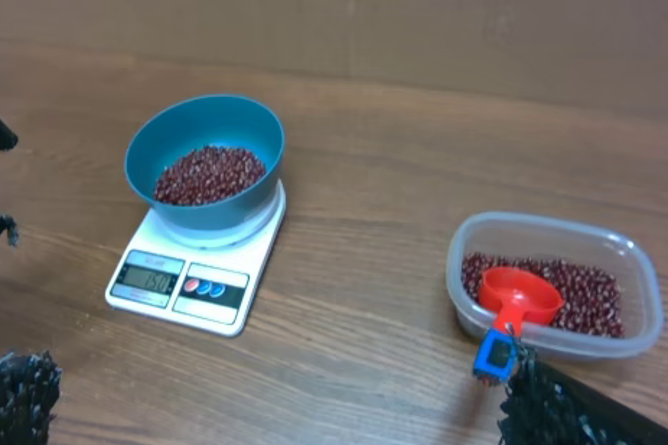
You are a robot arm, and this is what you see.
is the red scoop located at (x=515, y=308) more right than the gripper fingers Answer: Yes
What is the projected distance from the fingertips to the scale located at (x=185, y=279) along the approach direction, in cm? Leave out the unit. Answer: 33.7
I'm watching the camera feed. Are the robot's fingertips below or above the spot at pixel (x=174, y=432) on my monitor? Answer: Above
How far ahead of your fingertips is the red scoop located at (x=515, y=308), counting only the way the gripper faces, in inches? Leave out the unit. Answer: 9.1
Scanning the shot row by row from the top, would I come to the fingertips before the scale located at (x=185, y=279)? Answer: No
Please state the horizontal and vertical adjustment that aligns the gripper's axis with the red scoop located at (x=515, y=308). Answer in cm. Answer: right by 17.9, down by 15.1
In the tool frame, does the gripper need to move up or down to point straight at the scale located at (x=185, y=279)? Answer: down
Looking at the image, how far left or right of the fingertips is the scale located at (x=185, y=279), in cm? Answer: left by 10.6
